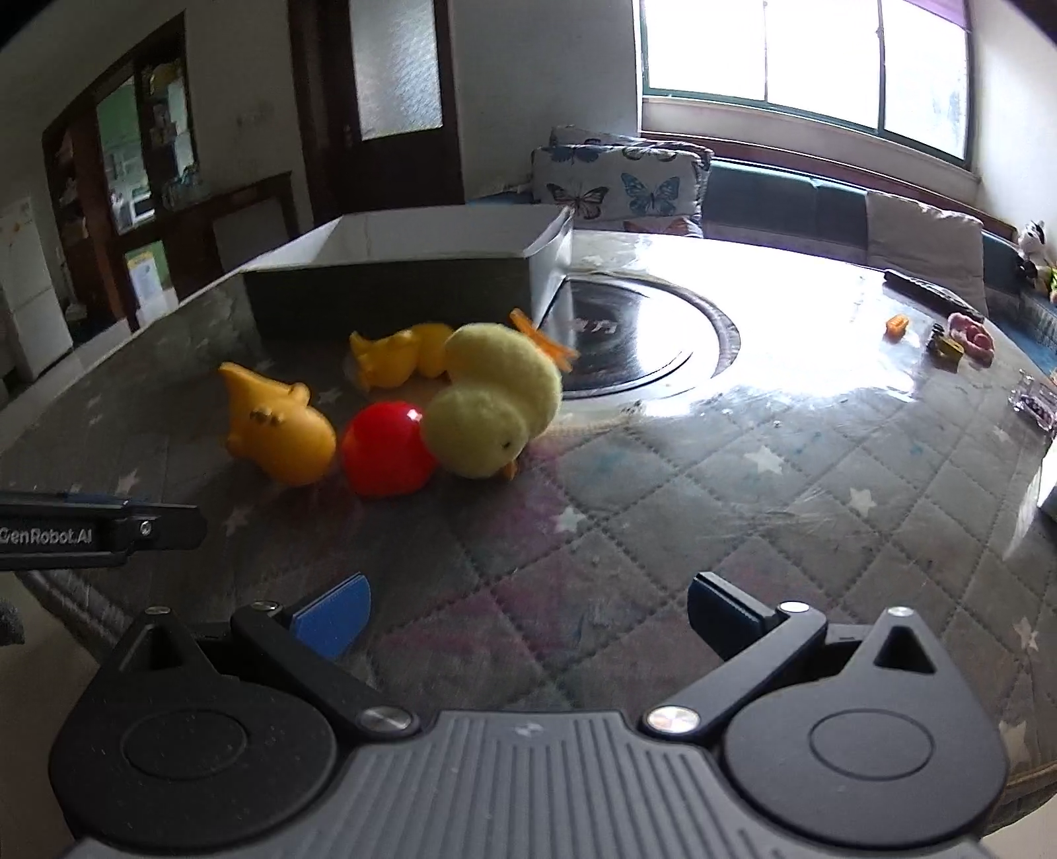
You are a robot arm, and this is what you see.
**Question:** Which way must the large orange rubber toy at (x=277, y=430) move to be centred horizontally in the photo, right or left?
**Answer:** right

**Question:** in this photo, which way does the smaller orange toy at (x=396, y=353) have to slide to end up at the dark round disc: right or left?
**Answer:** right

**Question:** left or right: which way does the dark round disc go to reach the red ball?
**Answer:** left

**Question:** Is the fuzzy yellow plush duck more than 4.6 in wide from edge to edge? Answer yes or no.
**Answer:** no

**Question:** State whether the fuzzy yellow plush duck lies to the right or left of the large orange rubber toy at (x=277, y=430) as seen in the image.
**Answer:** right

**Question:** Is the red ball a place that the dark round disc reaches by moving closer to the camera or farther from the camera?
**Answer:** closer

**Question:** The large orange rubber toy at (x=277, y=430) is where the dark round disc needs to go. Does it have to move closer to the camera or farther from the camera?
**Answer:** closer

